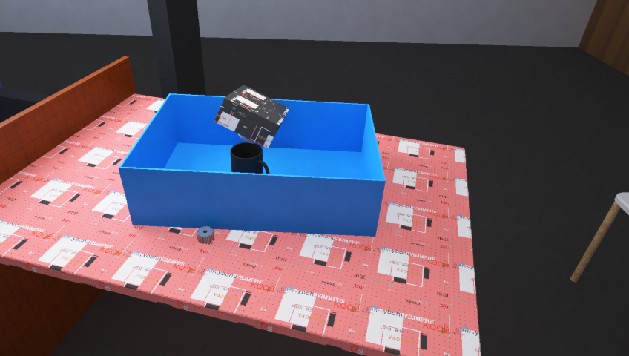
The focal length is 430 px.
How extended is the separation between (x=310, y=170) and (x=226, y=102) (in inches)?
13.62

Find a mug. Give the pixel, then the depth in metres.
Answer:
(248, 163), 1.159 metres

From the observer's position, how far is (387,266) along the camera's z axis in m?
0.992

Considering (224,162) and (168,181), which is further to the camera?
(224,162)

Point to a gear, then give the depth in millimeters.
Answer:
(205, 235), 1013 millimeters

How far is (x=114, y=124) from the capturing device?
1465 millimetres

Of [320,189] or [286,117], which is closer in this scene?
[320,189]

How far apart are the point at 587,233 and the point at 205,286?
201.2cm

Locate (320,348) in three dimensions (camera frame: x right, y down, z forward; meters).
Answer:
(0.020, 0.611, 1.549)

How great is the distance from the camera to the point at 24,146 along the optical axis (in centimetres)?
121.8

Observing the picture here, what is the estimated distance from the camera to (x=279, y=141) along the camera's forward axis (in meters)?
1.375

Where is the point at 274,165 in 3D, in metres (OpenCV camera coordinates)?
(-0.120, -0.037, 1.304)

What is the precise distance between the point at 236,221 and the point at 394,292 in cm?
40.5

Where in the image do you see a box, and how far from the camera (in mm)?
[251,115], 1074 mm

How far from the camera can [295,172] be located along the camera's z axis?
4.200 ft

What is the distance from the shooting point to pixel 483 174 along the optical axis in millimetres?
2536

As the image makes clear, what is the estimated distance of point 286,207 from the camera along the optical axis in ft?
3.355

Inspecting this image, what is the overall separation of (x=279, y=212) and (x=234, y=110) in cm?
27.9

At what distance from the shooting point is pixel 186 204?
102.1 cm

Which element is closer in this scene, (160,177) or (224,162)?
(160,177)
